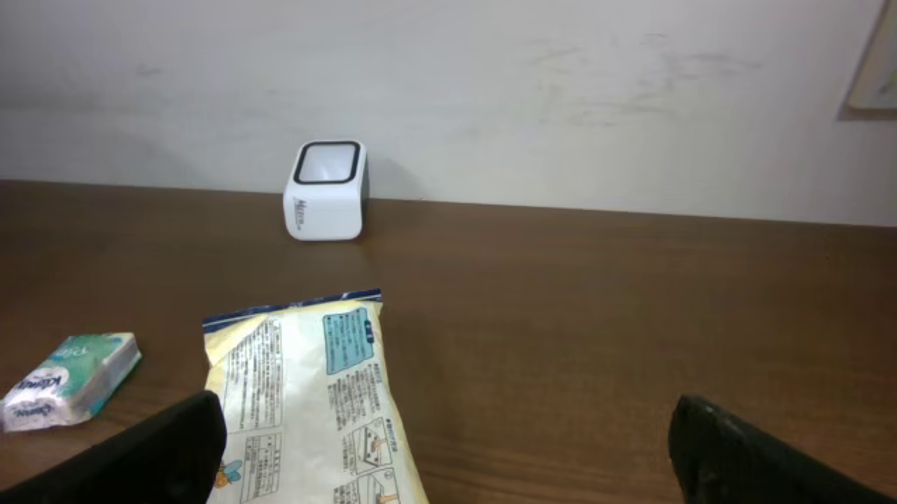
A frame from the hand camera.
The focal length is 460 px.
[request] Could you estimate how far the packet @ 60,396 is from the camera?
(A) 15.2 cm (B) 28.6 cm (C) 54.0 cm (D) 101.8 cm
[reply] (B)
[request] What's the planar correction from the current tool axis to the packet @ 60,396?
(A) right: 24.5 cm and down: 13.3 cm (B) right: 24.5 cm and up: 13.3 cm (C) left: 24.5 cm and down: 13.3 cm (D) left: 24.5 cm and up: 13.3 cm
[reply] (C)
